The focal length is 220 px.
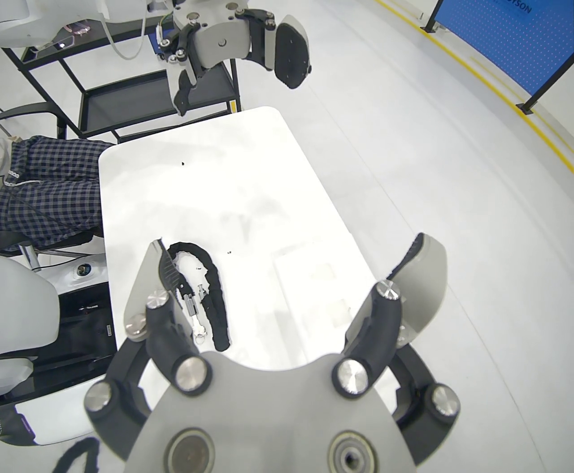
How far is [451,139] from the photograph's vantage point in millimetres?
1608

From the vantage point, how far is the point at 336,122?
1.633m

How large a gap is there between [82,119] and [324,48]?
7.107 feet

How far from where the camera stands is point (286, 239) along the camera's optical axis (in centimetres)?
55.2

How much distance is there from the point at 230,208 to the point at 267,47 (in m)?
0.422

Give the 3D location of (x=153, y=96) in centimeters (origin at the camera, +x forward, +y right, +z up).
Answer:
(109.1, -66.1, 68.7)

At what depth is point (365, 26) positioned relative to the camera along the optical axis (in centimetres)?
229.7

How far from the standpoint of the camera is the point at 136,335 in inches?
3.06

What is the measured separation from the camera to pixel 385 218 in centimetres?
130.7

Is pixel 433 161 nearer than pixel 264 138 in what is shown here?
No

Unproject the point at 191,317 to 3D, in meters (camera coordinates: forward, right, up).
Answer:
(0.476, -0.198, -0.202)

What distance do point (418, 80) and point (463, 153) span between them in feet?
2.959

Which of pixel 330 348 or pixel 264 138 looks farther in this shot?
pixel 264 138

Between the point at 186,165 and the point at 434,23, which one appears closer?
the point at 186,165

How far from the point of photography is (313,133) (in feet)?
5.182

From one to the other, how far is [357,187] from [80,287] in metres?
1.457

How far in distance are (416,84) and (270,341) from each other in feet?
8.137

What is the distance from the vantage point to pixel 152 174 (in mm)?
620

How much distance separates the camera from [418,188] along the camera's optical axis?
55.30 inches

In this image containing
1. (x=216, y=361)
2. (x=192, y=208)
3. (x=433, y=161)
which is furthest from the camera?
(x=433, y=161)

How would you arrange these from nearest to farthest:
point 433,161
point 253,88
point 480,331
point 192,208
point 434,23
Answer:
point 192,208, point 480,331, point 433,161, point 253,88, point 434,23

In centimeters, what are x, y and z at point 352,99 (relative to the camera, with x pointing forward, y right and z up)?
(175.1, 60.7, 106.7)

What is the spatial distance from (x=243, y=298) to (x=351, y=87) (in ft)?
6.677
